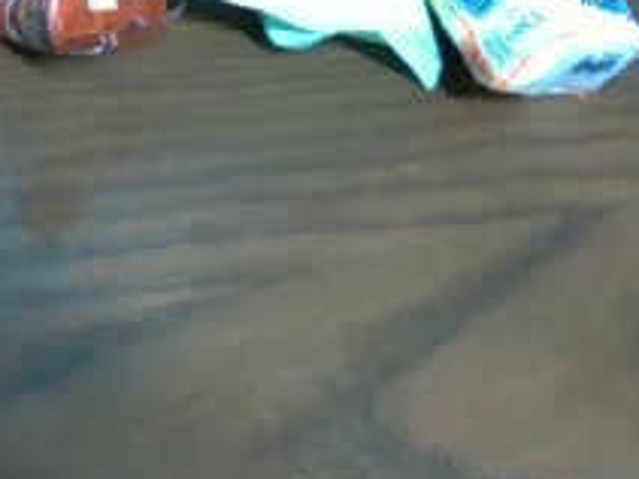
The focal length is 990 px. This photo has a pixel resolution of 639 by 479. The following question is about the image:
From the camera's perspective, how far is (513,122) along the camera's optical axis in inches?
11.22

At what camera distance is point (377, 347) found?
0.23 meters

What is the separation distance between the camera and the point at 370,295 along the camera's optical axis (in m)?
0.24

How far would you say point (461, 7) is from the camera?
0.26m

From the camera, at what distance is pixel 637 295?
27.3cm

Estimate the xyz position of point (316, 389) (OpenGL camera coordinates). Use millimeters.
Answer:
(-1, -33, -222)

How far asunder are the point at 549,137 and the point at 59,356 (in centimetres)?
15.6

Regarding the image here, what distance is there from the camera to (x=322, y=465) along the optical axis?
0.21 m

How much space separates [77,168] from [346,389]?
0.08 meters

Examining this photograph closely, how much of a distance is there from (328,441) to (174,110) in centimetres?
8.7

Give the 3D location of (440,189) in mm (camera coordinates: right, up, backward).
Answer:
(31, 13, -263)

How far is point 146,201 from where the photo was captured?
0.738ft

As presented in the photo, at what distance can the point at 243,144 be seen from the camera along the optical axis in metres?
0.24

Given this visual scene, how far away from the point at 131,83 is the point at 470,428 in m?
0.12

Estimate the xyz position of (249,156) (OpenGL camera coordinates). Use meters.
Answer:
(-0.018, 0.021, -0.243)

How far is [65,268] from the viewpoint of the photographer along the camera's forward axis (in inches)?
8.23
